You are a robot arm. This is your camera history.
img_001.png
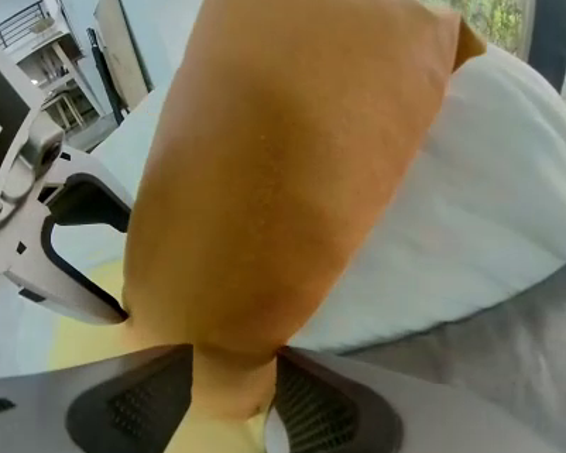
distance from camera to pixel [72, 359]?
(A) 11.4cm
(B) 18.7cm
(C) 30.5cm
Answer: B
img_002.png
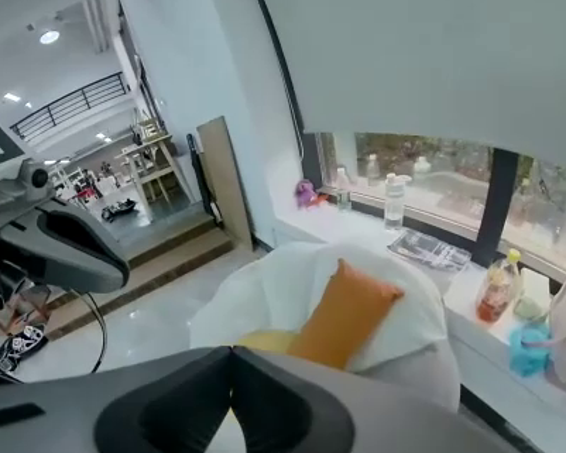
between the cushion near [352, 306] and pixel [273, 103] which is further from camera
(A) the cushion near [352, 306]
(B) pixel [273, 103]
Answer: B
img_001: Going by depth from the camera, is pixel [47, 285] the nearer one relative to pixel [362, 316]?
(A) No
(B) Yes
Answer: B
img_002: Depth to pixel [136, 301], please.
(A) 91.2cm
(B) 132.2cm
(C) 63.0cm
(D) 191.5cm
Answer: B
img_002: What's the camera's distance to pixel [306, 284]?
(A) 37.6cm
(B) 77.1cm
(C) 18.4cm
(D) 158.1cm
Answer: B
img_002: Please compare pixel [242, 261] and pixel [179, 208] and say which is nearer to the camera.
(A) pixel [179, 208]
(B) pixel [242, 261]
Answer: B
